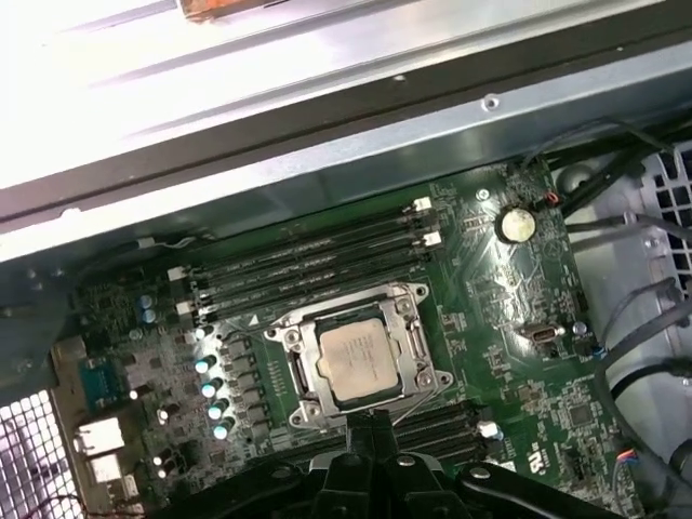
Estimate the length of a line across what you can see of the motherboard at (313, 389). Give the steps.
Real size ≈ 28.2 cm
Edge pixels: (121, 433), (590, 328)
Size in the image = √((590 − 121)² + (433 − 328)²) = 481 px
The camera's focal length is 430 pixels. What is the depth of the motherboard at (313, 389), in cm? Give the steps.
Depth = focal length × real size ÷ size in the image = 430 × 28.2 ÷ 481 = 25.2 cm
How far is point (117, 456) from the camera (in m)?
0.236
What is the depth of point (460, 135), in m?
0.117
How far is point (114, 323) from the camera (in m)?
0.263
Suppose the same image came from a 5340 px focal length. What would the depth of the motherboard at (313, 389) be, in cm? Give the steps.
Depth = focal length × real size ÷ size in the image = 5340 × 28.2 ÷ 481 = 313.1 cm
